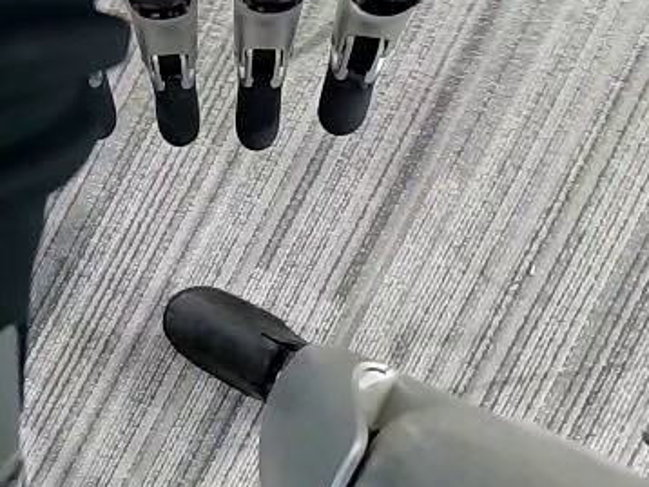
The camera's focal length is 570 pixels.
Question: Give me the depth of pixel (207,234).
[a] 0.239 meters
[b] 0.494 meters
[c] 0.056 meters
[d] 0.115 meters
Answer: b

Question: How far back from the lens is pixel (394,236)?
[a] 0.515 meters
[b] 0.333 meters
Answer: a

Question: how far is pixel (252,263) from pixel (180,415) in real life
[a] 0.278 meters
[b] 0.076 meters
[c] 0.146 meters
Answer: c

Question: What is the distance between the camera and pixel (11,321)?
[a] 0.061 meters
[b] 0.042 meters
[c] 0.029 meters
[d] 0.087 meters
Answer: a

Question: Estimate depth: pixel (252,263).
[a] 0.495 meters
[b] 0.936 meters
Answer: a

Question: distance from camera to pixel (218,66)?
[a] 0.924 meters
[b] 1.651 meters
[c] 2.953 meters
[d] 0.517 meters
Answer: d

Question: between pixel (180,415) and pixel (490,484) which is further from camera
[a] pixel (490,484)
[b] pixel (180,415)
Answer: b

